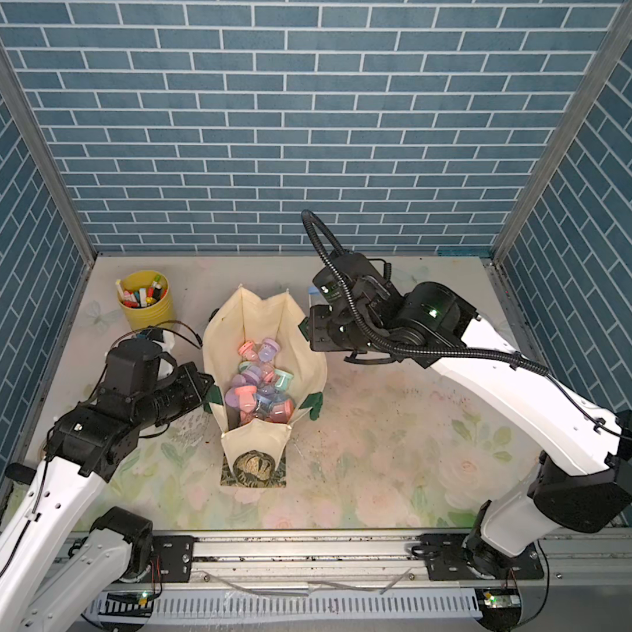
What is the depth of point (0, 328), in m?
0.869
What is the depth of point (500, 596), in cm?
75.1
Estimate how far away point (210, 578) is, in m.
0.739
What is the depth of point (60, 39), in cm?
83.4
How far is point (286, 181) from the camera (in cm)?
108.7
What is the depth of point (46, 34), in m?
0.826
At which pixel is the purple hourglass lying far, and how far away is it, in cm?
(266, 348), 95.2 cm
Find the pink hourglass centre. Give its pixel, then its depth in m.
(246, 348), 0.972 m
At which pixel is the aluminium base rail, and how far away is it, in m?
(215, 585), 0.735 m
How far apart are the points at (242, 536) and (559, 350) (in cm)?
82.9
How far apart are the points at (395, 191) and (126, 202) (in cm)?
70.5
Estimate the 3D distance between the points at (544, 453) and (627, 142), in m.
0.696
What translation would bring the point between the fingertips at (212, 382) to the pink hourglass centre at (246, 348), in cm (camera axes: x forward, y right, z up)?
23.0, 4.1, 2.9
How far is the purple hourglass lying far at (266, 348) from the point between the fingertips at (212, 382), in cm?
23.0
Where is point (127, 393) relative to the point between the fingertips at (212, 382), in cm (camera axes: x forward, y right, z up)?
-20.8, -7.4, 3.0
